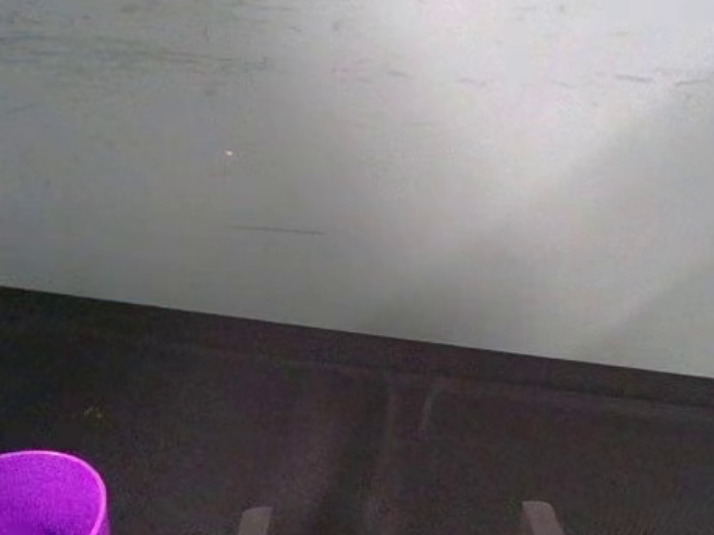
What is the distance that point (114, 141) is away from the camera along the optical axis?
0.740 m

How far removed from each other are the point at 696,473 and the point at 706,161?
39.9 centimetres

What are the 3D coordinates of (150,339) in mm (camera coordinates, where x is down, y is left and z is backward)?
(48, 137, -404)

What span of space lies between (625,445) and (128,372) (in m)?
0.287

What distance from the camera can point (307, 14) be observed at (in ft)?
2.064

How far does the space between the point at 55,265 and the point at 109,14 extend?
350 millimetres

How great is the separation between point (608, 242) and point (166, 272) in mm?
537

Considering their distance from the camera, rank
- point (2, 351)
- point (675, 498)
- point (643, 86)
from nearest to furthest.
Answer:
point (675, 498) < point (2, 351) < point (643, 86)

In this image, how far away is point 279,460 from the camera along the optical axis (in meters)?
0.305

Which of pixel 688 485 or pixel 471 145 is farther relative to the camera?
pixel 471 145

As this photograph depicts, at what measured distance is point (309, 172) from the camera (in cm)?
69.7

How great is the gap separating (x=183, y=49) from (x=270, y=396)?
470 mm

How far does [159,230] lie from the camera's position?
77.5cm

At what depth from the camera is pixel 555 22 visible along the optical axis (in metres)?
0.579

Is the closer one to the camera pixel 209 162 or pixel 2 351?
pixel 2 351

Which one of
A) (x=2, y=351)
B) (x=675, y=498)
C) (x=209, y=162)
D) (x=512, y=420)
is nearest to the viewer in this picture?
(x=675, y=498)

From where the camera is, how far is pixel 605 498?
0.283 metres

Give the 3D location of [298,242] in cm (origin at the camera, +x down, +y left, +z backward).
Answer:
(-2.9, 7.0, -73.5)

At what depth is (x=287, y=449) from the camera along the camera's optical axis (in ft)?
1.024

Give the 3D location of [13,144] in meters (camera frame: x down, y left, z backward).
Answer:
(-0.155, 0.434, -0.776)

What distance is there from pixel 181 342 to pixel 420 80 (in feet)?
1.229

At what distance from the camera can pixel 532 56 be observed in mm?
595
